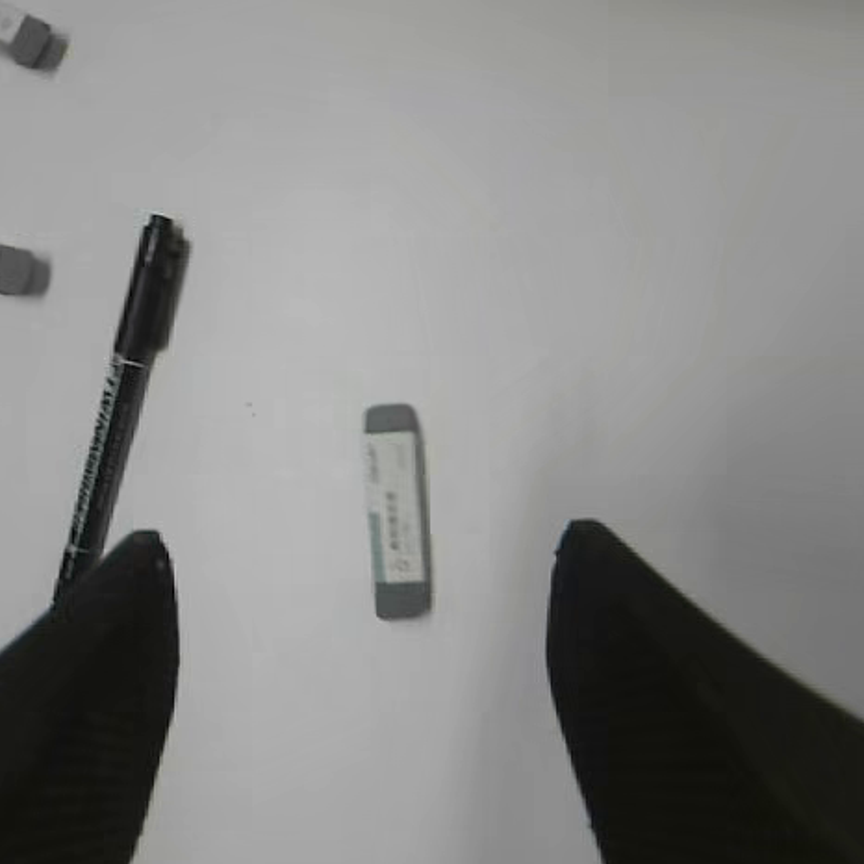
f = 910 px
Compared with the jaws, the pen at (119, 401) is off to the left.
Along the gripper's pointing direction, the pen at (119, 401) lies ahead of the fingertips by 0.168m.
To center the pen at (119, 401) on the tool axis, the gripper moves 0.075m left and 0.044m down.
